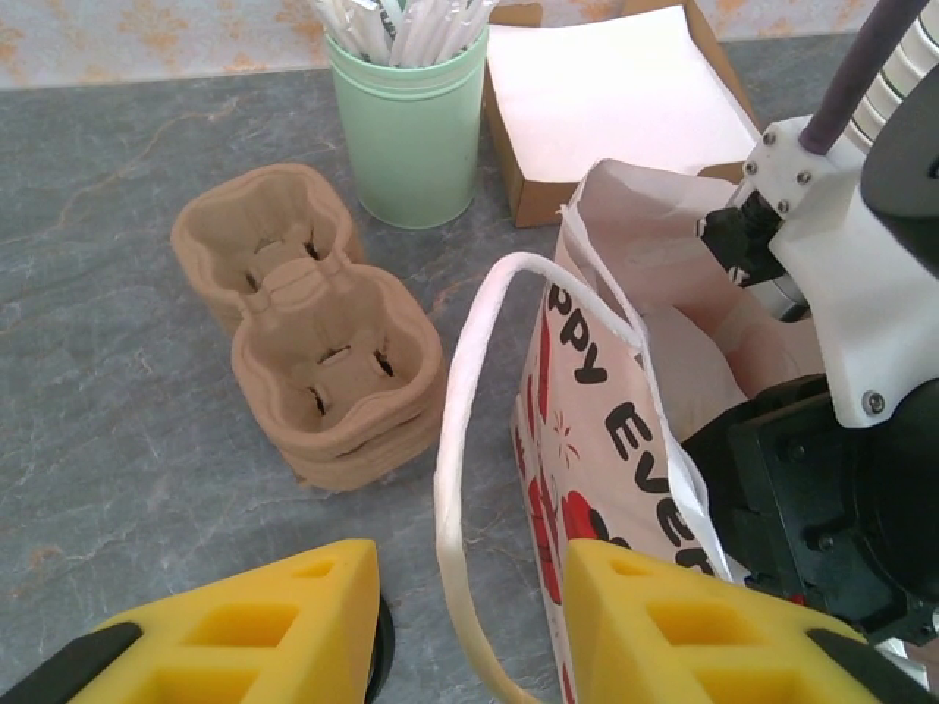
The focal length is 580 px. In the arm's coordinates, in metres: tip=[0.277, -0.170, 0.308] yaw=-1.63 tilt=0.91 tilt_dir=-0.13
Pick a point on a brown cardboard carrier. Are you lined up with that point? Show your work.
Brown cardboard carrier: pixel (338, 352)
Where the gripper would land if it went straight down: (435, 615)
Offset right in the picture ~ -0.065 m
Offset up in the picture ~ 0.147 m
Picture right, in the arm's axes = (cos(yaw), sin(yaw)) = (cos(-1.63), sin(-1.63)) = (-0.059, -0.998)
Picture up, in the arm's axes = (-sin(yaw), cos(yaw)) = (0.998, -0.059)
Move = offset right * picture right + offset up * picture up = -0.065 * (-0.059, -0.998) + 0.147 * (0.998, -0.059) = (0.151, 0.056) m
Goal = tip + move = (0.277, -0.170) + (0.151, 0.056) = (0.428, -0.114) m
Length of the move = sqrt(0.151**2 + 0.056**2) = 0.161 m
Lined up (within 0.02 m)? 0.161 >= 0.02, so no
